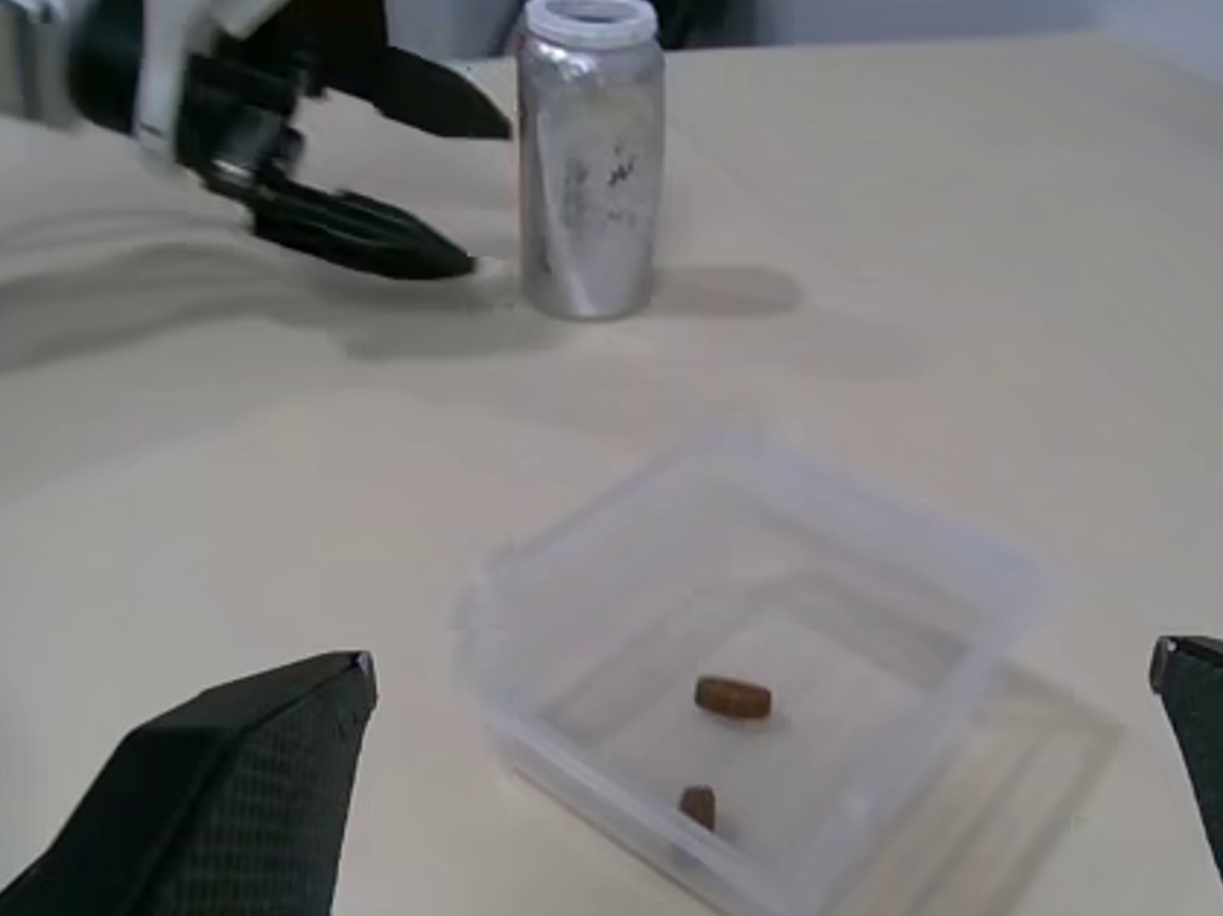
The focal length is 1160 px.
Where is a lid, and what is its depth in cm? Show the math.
Location: (567, 16)
Edges: (526, 20), (655, 20)
Size in pixels = 655 - 526 = 129 px
Real size ~ 4.4 cm
Depth = focal length * real size / size in pixels = 1160 * 4.4 / 129 = 39.6 cm
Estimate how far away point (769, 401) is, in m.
0.43
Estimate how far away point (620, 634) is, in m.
0.33
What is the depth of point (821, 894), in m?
0.26
